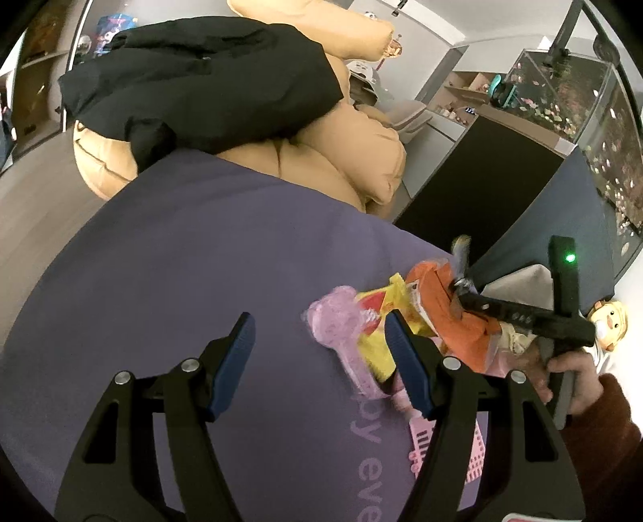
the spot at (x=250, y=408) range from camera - 5.2 in
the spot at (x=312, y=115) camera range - 19.7 in
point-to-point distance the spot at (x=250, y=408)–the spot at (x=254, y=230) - 6.7 in
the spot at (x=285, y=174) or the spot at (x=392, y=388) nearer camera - the spot at (x=392, y=388)
